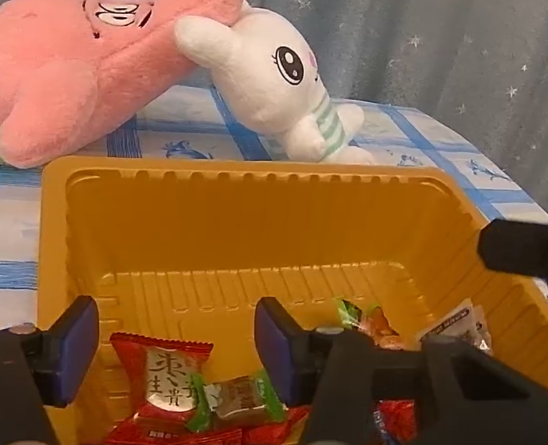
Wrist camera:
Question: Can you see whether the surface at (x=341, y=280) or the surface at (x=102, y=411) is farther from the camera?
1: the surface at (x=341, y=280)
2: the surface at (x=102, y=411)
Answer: 1

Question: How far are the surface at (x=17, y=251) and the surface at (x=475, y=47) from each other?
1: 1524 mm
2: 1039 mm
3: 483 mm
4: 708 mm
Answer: 4

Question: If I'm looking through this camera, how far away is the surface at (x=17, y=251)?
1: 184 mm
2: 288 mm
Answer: 2

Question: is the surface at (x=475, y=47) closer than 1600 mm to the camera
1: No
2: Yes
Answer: 2

